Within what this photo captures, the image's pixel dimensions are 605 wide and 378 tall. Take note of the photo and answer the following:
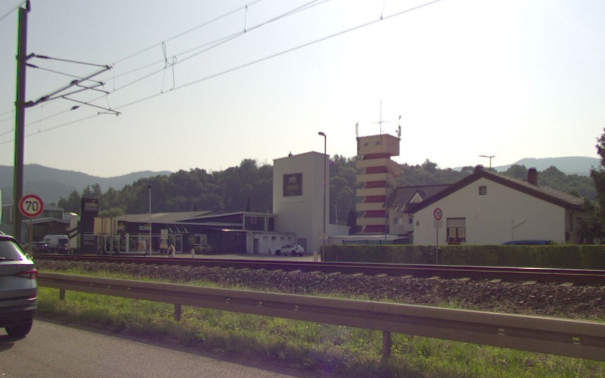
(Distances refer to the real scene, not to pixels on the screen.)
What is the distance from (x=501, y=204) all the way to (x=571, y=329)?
2597 centimetres

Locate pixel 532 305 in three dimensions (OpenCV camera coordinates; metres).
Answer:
(3.64, 1.80, 8.54)

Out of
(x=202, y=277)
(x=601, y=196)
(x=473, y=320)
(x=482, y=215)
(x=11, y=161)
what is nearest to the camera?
(x=473, y=320)

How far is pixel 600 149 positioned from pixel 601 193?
3698 millimetres

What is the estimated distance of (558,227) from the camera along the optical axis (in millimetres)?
29614

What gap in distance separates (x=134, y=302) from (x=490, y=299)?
6033 mm

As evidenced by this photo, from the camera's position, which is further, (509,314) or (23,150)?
(23,150)

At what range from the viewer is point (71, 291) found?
6.45 meters

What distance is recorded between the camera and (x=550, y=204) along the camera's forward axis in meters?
29.9

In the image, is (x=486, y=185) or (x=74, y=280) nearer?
(x=74, y=280)

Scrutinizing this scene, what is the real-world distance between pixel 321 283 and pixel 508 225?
74.4 feet

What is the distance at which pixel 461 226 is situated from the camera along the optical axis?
1310 inches

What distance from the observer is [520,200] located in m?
31.1

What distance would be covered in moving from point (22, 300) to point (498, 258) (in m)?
22.4

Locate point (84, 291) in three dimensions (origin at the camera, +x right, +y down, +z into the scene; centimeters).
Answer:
(-271, 124, 675)

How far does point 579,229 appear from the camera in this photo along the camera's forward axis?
31814mm

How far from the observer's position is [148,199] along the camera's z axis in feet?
148

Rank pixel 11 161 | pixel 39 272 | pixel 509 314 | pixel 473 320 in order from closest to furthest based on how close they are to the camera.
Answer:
1. pixel 39 272
2. pixel 473 320
3. pixel 509 314
4. pixel 11 161

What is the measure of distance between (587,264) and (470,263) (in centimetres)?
513

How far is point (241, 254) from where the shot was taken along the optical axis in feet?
243

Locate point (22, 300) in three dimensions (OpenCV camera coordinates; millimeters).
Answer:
(-3070, 1195, 5952)

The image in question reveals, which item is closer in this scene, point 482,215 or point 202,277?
point 202,277

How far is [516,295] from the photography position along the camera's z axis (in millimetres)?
8878
